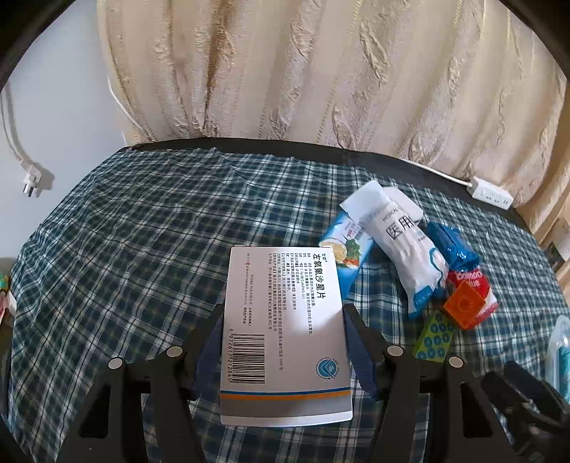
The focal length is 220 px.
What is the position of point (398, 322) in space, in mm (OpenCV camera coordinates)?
(100, 65, 170)

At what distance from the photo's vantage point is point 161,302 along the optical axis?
0.171 meters

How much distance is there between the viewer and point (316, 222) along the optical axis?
0.838ft

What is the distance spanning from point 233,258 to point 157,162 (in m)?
0.363

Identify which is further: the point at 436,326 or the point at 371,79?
the point at 371,79

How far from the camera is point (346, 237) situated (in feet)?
0.693

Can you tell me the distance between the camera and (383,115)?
335mm

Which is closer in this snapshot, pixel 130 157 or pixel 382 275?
pixel 382 275

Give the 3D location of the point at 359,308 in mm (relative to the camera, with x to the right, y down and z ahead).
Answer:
(64, 51, 182)

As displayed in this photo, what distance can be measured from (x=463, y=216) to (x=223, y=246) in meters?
0.399

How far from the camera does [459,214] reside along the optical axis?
30.4cm

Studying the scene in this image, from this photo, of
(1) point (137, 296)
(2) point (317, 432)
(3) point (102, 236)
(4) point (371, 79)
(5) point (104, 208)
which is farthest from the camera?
(4) point (371, 79)

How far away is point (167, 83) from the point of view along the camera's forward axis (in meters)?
0.292

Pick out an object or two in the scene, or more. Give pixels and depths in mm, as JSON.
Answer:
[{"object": "green studded block", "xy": [435, 338], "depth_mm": 146}, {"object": "white mask packet", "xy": [410, 256], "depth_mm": 172}, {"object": "blue carton", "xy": [344, 249], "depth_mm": 200}, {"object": "white medicine box", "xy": [285, 331], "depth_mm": 102}, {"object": "blue foil pack", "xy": [452, 246], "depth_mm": 190}, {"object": "plaid-covered table", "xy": [143, 249], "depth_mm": 210}]

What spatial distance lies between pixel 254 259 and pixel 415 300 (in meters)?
0.144

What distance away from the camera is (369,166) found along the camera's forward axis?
0.376 metres

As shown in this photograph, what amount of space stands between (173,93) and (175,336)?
443 millimetres

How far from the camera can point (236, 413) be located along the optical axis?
7.8 centimetres
